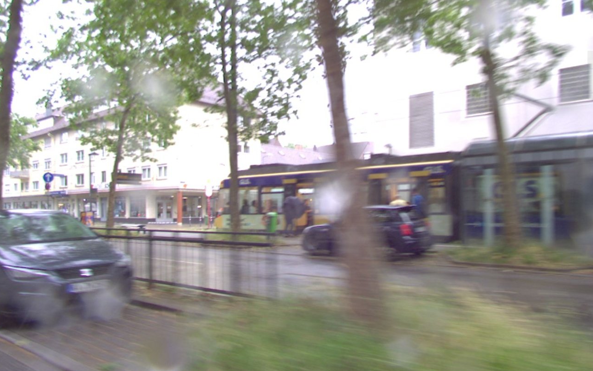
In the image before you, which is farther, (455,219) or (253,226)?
(253,226)

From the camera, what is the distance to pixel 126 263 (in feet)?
20.9

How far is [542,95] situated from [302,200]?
11703mm

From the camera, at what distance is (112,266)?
19.8 feet

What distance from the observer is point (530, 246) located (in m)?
10.4

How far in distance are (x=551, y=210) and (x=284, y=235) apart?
31.3 feet

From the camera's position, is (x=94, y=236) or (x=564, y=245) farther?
(x=564, y=245)

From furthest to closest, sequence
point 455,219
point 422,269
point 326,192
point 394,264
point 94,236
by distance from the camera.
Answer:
point 326,192 → point 455,219 → point 394,264 → point 422,269 → point 94,236

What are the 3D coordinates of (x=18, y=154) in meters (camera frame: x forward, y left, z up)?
(44.73, 26.94, 2.89)

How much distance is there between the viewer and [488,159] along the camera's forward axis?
39.6ft

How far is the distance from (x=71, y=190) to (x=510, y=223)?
55262mm

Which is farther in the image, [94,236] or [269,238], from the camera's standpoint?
[269,238]

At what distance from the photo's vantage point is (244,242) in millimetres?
16003

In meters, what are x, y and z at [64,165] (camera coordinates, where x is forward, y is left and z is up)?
(58.20, 29.25, 2.42)

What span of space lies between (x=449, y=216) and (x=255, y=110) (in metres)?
8.24

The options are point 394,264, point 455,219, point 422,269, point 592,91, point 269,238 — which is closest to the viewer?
point 422,269

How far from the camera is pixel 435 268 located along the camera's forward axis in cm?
1061

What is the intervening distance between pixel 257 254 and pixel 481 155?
7.20 m

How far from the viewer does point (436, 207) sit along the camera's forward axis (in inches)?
593

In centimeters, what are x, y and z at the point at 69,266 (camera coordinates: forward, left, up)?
(564, 279, -96)

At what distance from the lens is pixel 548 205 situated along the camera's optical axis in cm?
1309

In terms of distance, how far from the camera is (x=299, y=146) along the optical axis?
238ft

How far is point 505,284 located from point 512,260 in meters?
0.69
